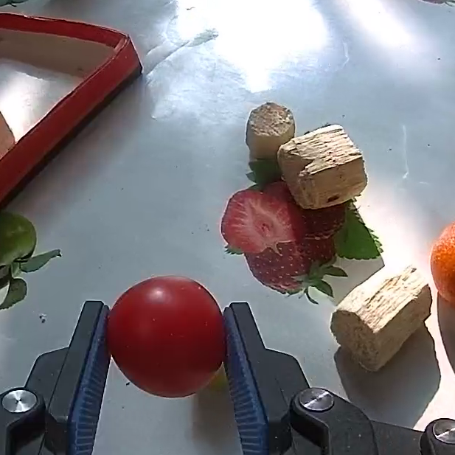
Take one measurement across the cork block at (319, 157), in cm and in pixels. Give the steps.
True size ≈ 3.3 cm
Opposite edges: (310, 132), (336, 203)
Size in the image = √((336 − 310)² + (203 − 132)²) = 76 px
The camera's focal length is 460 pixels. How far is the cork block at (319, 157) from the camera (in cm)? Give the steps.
Distance = focal length × true size ÷ size in the image = 460 × 3.3 ÷ 76 = 20.0 cm
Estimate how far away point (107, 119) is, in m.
0.286
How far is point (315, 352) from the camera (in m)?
0.164
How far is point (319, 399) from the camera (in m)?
0.078
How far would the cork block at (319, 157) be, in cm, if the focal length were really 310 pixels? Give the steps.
Distance = focal length × true size ÷ size in the image = 310 × 3.3 ÷ 76 = 13.5 cm
